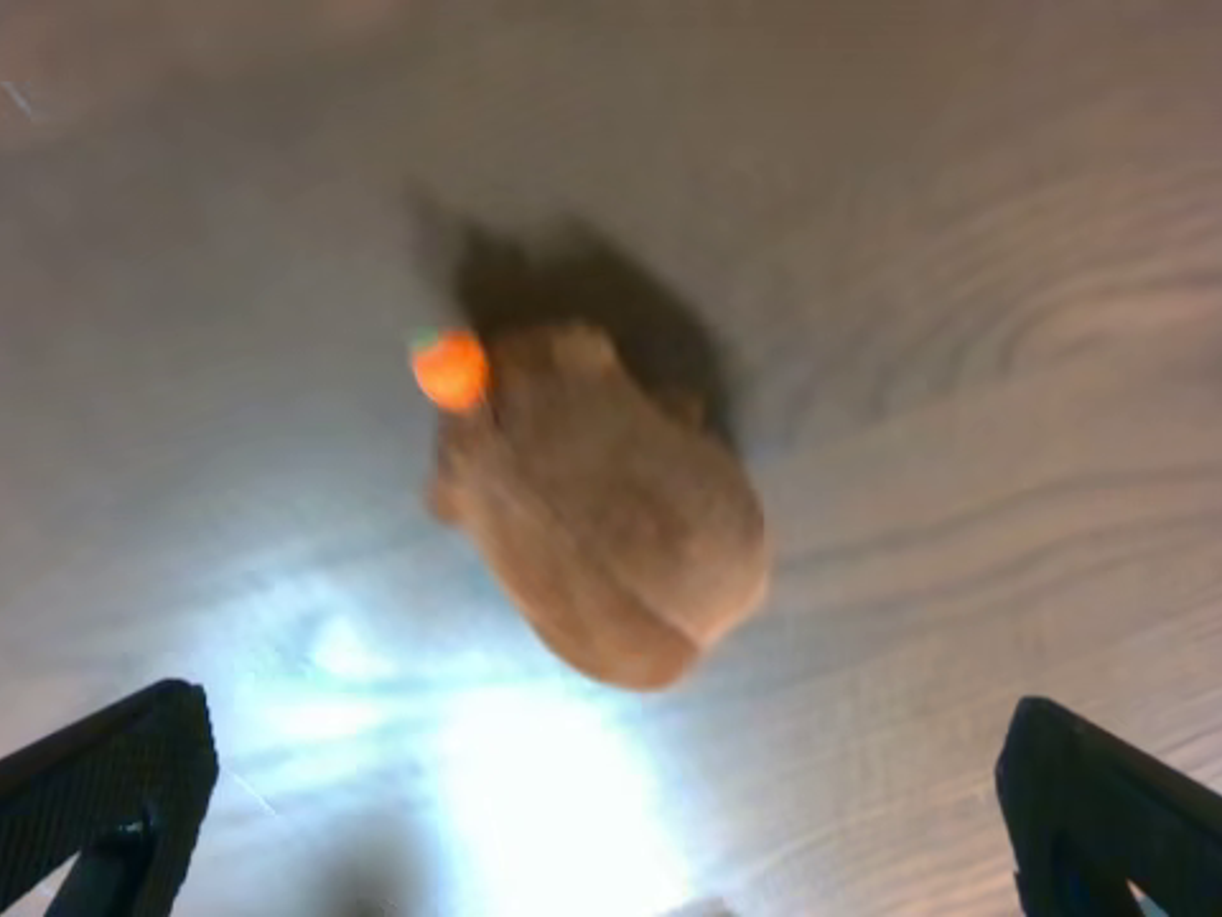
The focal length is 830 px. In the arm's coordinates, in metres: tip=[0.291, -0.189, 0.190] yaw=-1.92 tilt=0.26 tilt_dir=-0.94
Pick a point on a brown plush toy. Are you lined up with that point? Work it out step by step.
Brown plush toy: at (591, 487)
Where the gripper would land: (525, 481)
Gap right in the picture ≈ 0.017 m
Gap up in the picture ≈ -0.001 m
Picture right, in the arm's axes = (cos(yaw), sin(yaw)) = (cos(-1.92), sin(-1.92)) = (-0.342, -0.940)
Picture up, in the arm's axes = (-sin(yaw), cos(yaw)) = (0.940, -0.342)
Move = gap right * picture right + gap up * picture up = 0.017 * (-0.342, -0.940) + (-0.001) * (0.940, -0.342) = (-0.007, -0.016) m
Goal = tip + move = (0.291, -0.189) + (-0.007, -0.016) = (0.284, -0.205) m
Length of the move = sqrt((-0.007)^2 + (-0.016)^2) = 0.017 m
Lined up (within 0.02 m)? 0.017 < 0.02, so yes
